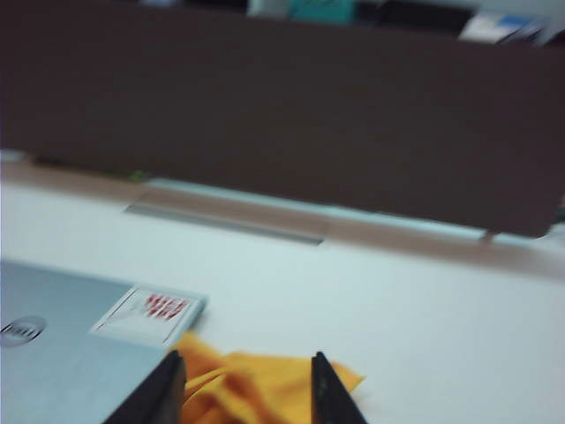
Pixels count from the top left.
In this image, how far are the gripper's fingertips from the laptop at <75, 361>?
[A] 37.2 cm
[B] 94.5 cm
[C] 23.3 cm
[D] 59.3 cm
[A]
How much lateral travel brings the tool tip in line with the orange-yellow rag?
[A] right: 4.1 cm
[B] left: 4.1 cm
[B]
Tell me the sideways distance I'd have to cover to line up with the sticker.
[A] left: 15.1 cm
[B] right: 15.1 cm
[A]
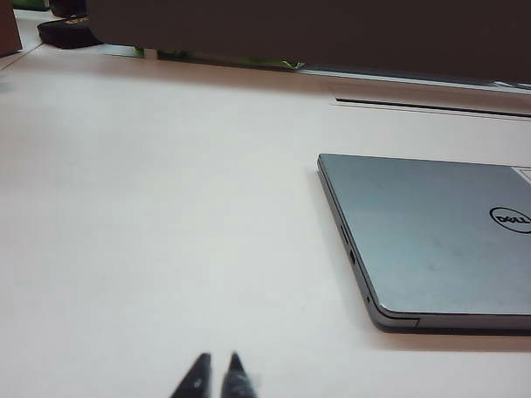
In this image, how far are the gripper's fingertips from the silver-grey laptop?
[A] 12.9 cm
[B] 29.4 cm
[C] 44.4 cm
[D] 19.5 cm
[B]
How much lateral travel brings the tool tip in line with the dark oval logo?
[A] right: 24.0 cm
[B] left: 24.0 cm
[A]
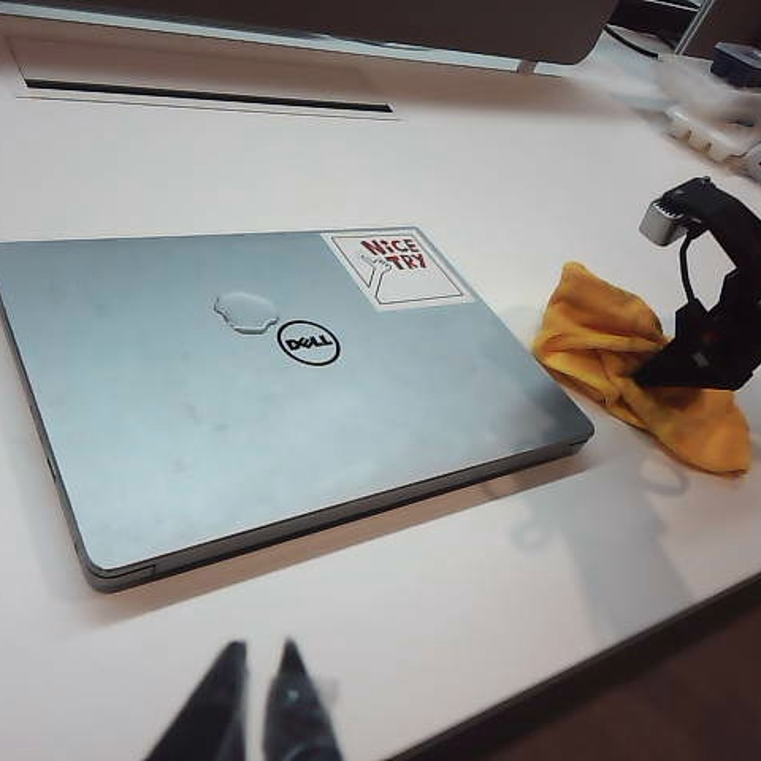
In this image, how far are the gripper's fingertips from the dark oval logo?
[A] 6.6 cm
[B] 11.6 cm
[C] 20.3 cm
[D] 35.4 cm
[D]
How much lateral travel brings the tool tip in line with the silver-grey laptop?
[A] left: 4.4 cm
[B] right: 4.4 cm
[A]
